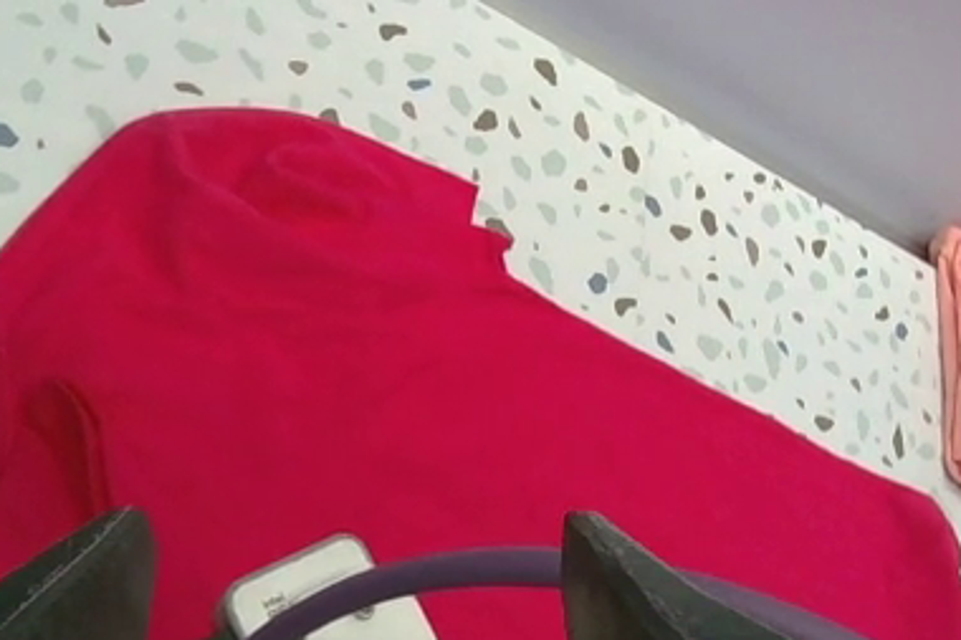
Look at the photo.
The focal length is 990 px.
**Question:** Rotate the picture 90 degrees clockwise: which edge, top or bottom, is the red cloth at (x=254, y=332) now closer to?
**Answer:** Top.

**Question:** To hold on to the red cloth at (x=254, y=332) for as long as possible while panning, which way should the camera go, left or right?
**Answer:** Left.

